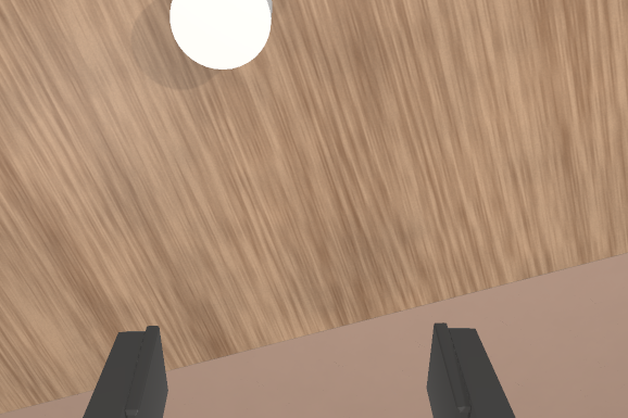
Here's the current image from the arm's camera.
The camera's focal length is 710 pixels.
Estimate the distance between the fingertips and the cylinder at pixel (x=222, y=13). 19.5 centimetres
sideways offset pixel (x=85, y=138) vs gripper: 9.1 centimetres to the left
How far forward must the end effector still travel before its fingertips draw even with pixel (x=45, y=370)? 21.3 centimetres
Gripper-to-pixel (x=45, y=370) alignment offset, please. 13.3 centimetres to the left and 20.3 centimetres down
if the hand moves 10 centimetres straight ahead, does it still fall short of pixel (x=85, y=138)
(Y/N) Y
